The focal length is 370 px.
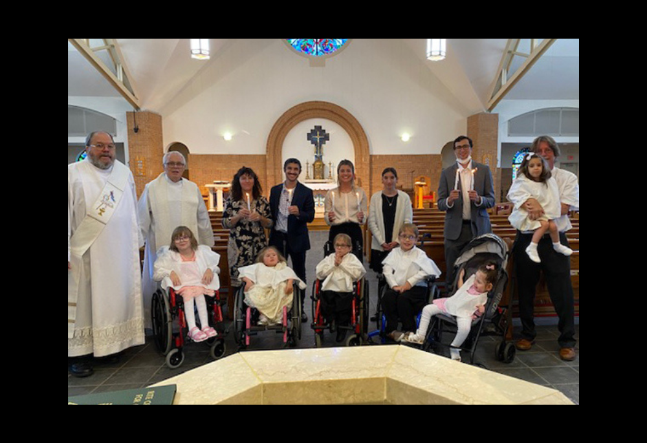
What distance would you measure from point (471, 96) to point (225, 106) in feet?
25.3

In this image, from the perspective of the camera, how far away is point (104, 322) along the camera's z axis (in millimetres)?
2773

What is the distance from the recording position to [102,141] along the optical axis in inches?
108

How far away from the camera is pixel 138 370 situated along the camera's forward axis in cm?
277

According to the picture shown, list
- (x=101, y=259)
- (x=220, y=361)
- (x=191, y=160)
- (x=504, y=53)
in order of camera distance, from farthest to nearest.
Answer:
(x=191, y=160) → (x=504, y=53) → (x=101, y=259) → (x=220, y=361)

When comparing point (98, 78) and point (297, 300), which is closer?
point (297, 300)

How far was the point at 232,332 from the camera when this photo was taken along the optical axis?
3.55 m

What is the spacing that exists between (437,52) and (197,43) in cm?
623

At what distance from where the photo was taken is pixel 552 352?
297cm

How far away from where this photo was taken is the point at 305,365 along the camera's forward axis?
1.39 metres

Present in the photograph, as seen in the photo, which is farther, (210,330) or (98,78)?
(98,78)

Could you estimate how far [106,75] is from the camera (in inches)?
344

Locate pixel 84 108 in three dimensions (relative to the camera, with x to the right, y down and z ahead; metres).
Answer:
(-7.55, -3.56, 11.65)

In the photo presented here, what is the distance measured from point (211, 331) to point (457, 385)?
203 cm

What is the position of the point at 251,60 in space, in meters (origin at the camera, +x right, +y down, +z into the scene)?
(-2.33, -5.21, 11.91)

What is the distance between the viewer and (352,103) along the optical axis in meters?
12.1

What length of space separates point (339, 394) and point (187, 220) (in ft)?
7.90

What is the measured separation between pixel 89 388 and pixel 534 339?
11.3ft

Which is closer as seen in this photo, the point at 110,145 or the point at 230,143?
the point at 110,145

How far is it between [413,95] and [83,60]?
973 centimetres

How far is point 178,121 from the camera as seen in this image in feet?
38.8

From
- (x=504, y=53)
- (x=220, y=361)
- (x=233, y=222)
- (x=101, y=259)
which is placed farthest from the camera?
(x=504, y=53)

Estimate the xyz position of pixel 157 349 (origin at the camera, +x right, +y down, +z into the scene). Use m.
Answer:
(-1.40, 1.08, 3.11)
